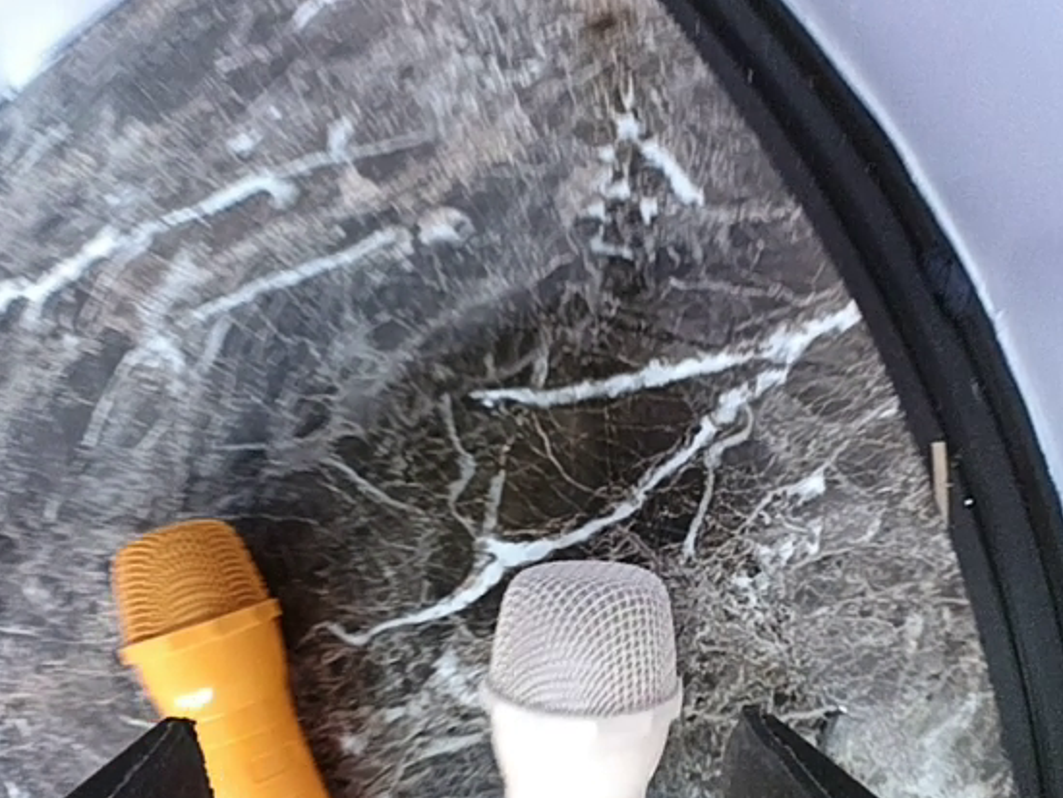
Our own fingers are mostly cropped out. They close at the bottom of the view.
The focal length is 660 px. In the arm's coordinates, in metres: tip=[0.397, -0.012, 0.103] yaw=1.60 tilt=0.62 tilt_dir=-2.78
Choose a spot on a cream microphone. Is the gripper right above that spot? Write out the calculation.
Cream microphone: at (584, 684)
Going straight down, the gripper lands at: (515, 689)
Error right in the picture: about 0.016 m
Error up in the picture: about 0.002 m
Picture right, in the arm's axes = (cos(yaw), sin(yaw)) = (cos(1.60), sin(1.60)) = (-0.029, 1.000)
Picture up, in the arm's axes = (-sin(yaw), cos(yaw)) = (-1.000, -0.029)
Move = error right * picture right + error up * picture up = 0.016 * (-0.029, 1.000) + 0.002 * (-1.000, -0.029) = (-0.002, 0.016) m
Target = tip + move = (0.397, -0.012) + (-0.002, 0.016) = (0.395, 0.004) m
Distance to move = sqrt((-0.002)^2 + 0.016^2) = 0.016 m
Lined up (within 0.02 m)? 0.016 < 0.02, so yes
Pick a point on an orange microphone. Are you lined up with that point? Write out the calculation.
Orange microphone: at (201, 632)
Going straight down, the gripper lands at: (515, 689)
Error right in the picture: about -0.083 m
Error up in the picture: about 0.006 m
Picture right, in the arm's axes = (cos(yaw), sin(yaw)) = (cos(1.60), sin(1.60)) = (-0.029, 1.000)
Picture up, in the arm's axes = (-sin(yaw), cos(yaw)) = (-1.000, -0.029)
Move = error right * picture right + error up * picture up = -0.083 * (-0.029, 1.000) + 0.006 * (-1.000, -0.029) = (-0.004, -0.083) m
Target = tip + move = (0.397, -0.012) + (-0.004, -0.083) = (0.393, -0.095) m
Distance to move = sqrt((-0.004)^2 + (-0.083)^2) = 0.083 m
Lined up (within 0.02 m)? 0.083 >= 0.02, so no
